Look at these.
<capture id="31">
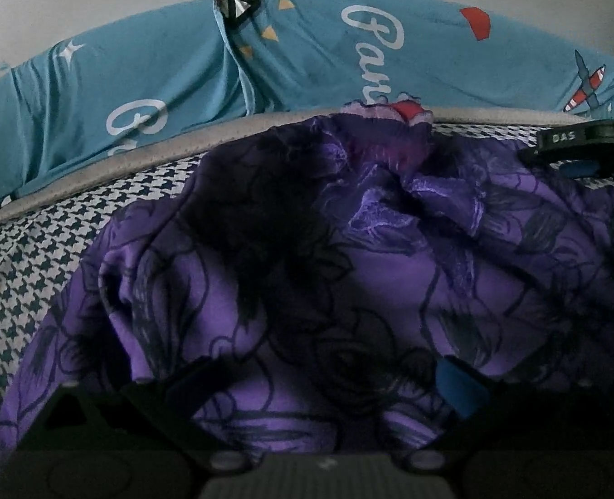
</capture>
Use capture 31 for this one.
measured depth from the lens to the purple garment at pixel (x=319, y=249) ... 0.21 meters
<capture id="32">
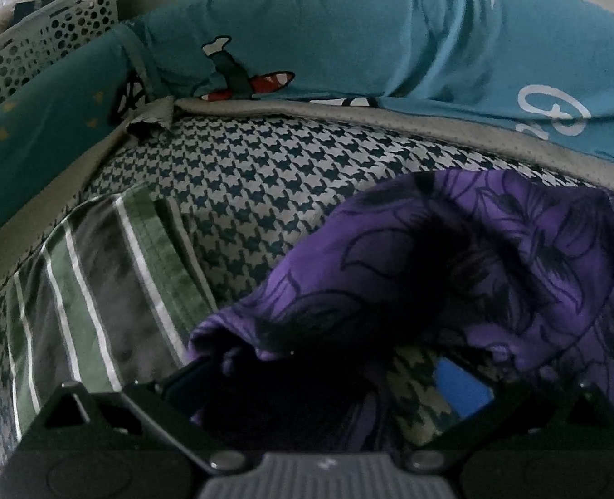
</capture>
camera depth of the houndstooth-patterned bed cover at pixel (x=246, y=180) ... 0.30 meters
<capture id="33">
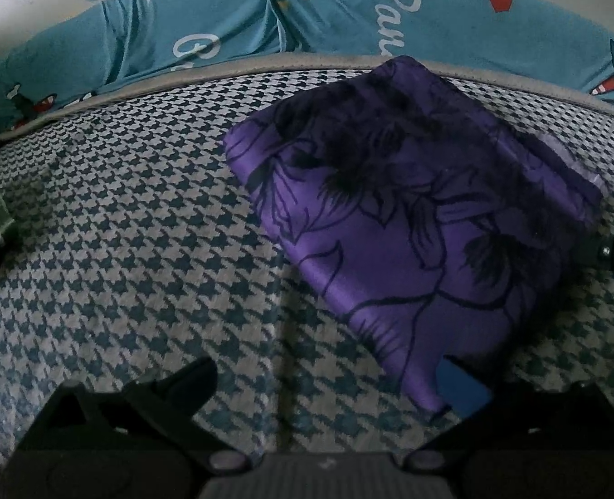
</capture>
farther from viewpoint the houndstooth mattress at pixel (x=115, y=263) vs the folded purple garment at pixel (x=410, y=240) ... the houndstooth mattress
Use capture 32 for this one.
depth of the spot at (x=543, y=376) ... 0.13 meters
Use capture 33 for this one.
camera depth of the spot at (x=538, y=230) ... 0.18 meters
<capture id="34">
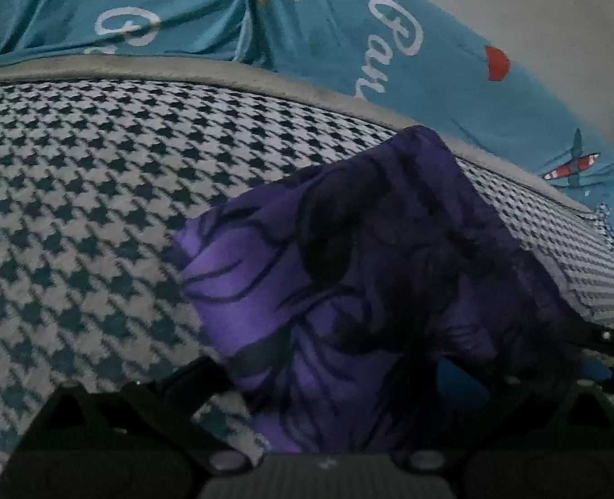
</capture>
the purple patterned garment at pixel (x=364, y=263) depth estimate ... 0.13 meters
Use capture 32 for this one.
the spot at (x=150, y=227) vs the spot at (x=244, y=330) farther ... the spot at (x=150, y=227)
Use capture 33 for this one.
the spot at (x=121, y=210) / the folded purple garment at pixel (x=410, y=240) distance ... 0.25 meters
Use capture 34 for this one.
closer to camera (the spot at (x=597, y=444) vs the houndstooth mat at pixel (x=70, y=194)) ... the spot at (x=597, y=444)
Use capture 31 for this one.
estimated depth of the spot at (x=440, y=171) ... 0.25 meters
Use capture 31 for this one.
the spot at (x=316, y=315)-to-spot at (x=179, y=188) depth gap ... 0.11 meters
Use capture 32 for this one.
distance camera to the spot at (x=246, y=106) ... 0.37 meters
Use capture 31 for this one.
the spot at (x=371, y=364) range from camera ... 0.16 meters
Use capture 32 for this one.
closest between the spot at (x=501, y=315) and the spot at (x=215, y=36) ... the spot at (x=501, y=315)
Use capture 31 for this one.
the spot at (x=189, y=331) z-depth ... 0.14 meters
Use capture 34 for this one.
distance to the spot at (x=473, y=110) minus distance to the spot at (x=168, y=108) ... 0.15 meters
